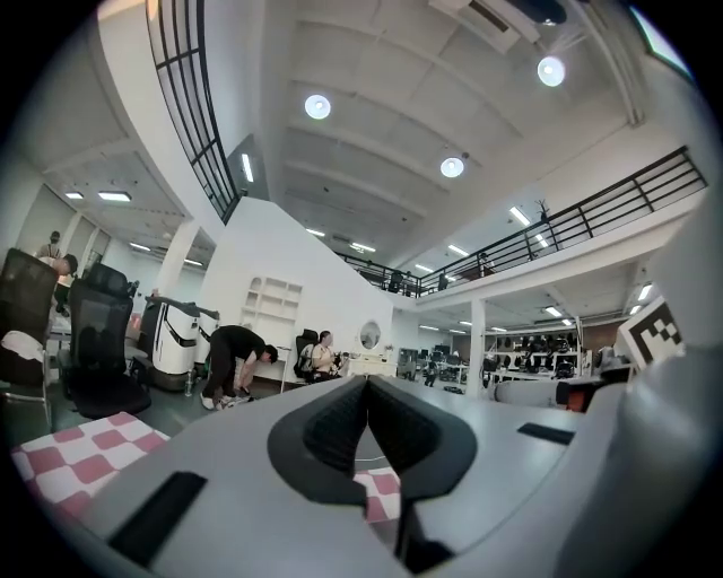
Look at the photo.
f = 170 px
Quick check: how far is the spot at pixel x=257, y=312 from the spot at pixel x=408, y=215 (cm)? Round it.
Roughly 592 cm.
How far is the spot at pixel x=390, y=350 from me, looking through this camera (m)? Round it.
Depth: 3.37 m.
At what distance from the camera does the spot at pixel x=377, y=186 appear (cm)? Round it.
Maybe 521 cm.
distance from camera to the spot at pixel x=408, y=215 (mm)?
Its depth is about 6099 mm.
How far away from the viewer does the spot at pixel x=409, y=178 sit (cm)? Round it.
About 478 cm from the camera.
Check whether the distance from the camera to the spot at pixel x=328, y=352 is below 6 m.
yes
